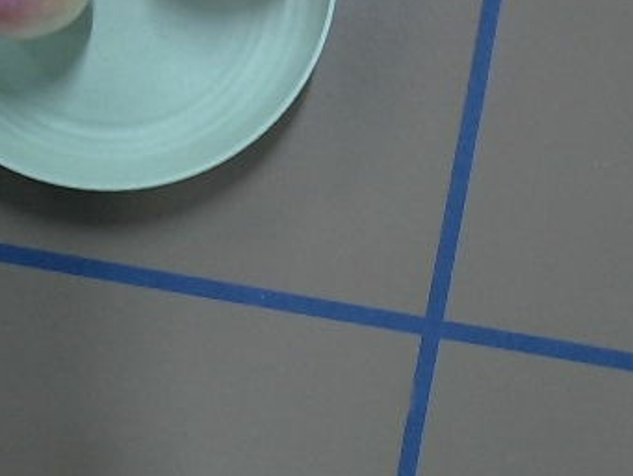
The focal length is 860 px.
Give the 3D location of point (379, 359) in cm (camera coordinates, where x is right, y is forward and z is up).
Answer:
(3.3, 45.7, -6.5)

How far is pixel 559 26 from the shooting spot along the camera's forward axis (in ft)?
1.60

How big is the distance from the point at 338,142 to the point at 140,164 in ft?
0.35

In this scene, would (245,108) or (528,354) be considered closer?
(245,108)

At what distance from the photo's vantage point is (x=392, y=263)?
1.515ft

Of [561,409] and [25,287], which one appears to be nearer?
[25,287]

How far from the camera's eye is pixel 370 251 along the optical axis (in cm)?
46.0

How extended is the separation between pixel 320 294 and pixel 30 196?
0.16 m

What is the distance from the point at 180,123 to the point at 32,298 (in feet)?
0.39

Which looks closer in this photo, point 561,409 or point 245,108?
point 245,108

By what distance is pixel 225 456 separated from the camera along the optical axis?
44.0 centimetres

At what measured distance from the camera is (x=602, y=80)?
488 mm

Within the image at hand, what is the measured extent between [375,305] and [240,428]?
0.10 metres

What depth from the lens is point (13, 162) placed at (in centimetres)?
41.2

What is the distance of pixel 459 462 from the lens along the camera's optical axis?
0.46 m

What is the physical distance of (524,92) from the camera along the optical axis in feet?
1.58

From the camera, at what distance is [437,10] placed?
478 mm

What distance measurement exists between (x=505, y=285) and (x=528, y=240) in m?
0.03

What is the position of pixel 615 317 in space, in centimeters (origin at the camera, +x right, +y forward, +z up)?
(16.0, 47.8, -4.3)

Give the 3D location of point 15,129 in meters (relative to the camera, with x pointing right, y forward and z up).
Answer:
(-0.152, 0.428, 0.055)

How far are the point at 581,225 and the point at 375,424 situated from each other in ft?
0.51
